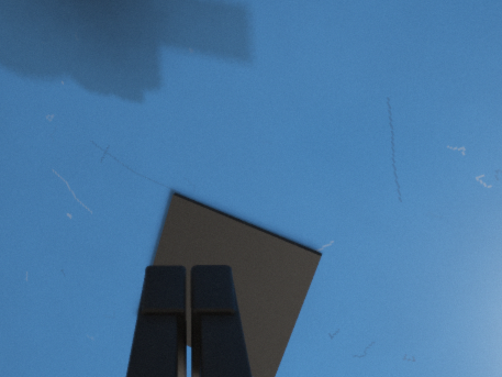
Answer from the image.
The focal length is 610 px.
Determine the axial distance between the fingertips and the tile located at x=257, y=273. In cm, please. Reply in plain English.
The forward offset of the tile located at x=257, y=273 from the gripper's fingertips along the gripper's pointing direction is 6.7 cm.
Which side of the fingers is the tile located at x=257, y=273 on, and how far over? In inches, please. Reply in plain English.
To line the gripper up with the tile located at x=257, y=273, it needs to move 1.0 in to the right.
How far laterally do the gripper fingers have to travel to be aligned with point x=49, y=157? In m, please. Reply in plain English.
The side offset from the fingertips to point x=49, y=157 works out to 0.057 m to the left.
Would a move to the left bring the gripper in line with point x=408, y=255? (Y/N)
N
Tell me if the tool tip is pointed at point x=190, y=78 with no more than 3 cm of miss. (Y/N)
Y
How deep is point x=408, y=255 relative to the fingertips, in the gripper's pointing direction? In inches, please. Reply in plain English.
The approach-axis offset between the TCP and point x=408, y=255 is 2.2 in.
